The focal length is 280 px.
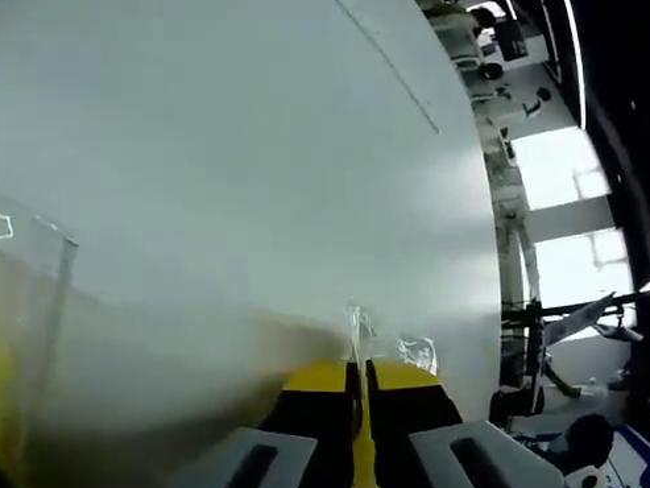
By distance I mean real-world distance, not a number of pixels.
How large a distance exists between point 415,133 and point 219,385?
292 mm

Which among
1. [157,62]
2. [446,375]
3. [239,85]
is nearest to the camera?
[157,62]

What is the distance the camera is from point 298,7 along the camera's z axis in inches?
6.08

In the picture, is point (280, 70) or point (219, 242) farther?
point (280, 70)

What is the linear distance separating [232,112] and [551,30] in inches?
257.36

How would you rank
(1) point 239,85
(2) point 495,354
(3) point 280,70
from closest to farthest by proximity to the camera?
(1) point 239,85 → (3) point 280,70 → (2) point 495,354

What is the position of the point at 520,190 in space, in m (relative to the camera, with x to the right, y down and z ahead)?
(3.320, -0.897, 3.877)

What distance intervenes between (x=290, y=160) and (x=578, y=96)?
6.55 m

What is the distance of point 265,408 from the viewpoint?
101 millimetres

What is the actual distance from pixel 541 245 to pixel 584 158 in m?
2.02

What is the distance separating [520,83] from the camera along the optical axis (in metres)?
4.37

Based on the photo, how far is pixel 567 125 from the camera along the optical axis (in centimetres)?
357.1

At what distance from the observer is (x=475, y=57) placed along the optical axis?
1.68 meters

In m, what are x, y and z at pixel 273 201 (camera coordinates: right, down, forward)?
(-0.023, -0.019, 0.124)

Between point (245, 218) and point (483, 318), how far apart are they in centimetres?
43.5

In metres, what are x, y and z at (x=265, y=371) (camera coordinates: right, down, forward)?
(-0.026, 0.053, 0.106)

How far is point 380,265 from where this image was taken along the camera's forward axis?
183 mm

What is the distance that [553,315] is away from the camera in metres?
0.63

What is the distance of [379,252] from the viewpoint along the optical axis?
0.18m

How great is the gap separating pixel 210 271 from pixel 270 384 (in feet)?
0.17

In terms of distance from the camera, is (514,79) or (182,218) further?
(514,79)

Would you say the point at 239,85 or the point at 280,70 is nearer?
the point at 239,85

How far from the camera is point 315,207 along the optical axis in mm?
144
